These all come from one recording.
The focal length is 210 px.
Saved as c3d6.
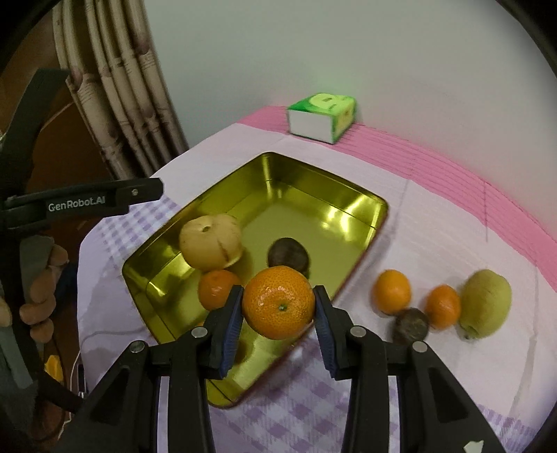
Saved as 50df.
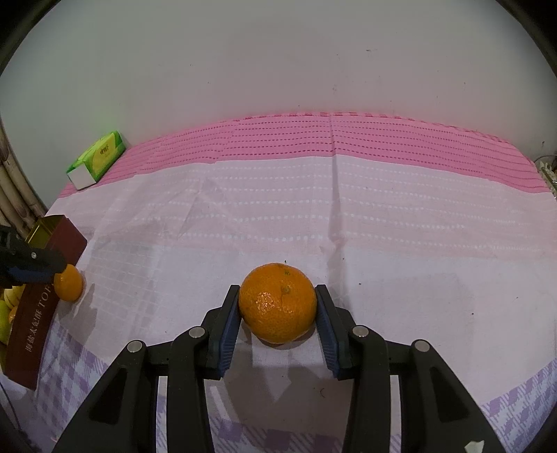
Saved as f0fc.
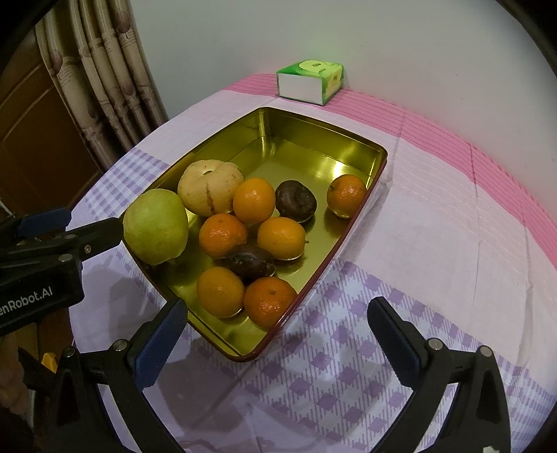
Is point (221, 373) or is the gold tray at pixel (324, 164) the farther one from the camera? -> The gold tray at pixel (324, 164) is farther.
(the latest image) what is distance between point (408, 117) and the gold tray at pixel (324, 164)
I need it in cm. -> Just about 26.0 cm.
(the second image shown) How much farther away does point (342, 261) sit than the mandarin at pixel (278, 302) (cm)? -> 4.4 cm farther.
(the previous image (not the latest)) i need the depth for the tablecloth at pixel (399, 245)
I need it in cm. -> Depth: 13.8 cm.
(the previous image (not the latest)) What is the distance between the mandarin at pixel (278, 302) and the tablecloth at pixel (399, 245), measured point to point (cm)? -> Looks like 10.3 cm.
